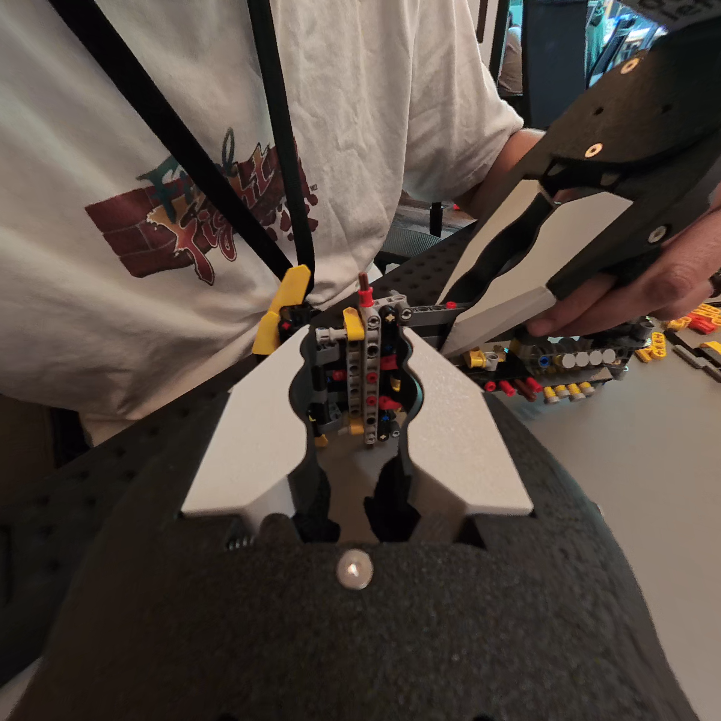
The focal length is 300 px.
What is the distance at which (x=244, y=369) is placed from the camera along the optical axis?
25.2 centimetres

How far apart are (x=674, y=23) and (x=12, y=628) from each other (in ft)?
1.24

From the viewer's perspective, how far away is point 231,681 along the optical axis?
0.04 meters

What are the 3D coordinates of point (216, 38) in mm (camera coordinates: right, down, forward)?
(-79, -175, 164)

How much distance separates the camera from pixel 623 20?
3.02 meters

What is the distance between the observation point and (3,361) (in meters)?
0.17

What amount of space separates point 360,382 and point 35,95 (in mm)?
195

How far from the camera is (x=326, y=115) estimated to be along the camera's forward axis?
9.03 inches

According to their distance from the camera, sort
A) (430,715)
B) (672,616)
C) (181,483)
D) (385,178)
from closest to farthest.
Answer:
(430,715), (181,483), (672,616), (385,178)

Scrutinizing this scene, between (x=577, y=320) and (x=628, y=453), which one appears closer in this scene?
(x=577, y=320)

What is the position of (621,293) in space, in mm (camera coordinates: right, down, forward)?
(119, -30, 138)

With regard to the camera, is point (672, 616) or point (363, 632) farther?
point (672, 616)

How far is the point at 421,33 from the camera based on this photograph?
253 mm

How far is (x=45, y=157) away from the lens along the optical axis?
0.470 feet

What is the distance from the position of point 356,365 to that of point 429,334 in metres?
0.05

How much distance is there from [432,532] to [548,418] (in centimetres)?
19.0

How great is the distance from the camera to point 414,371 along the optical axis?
10.2cm

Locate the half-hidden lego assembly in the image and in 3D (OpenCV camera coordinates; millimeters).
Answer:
(367, 374), at (3, 7, 155)
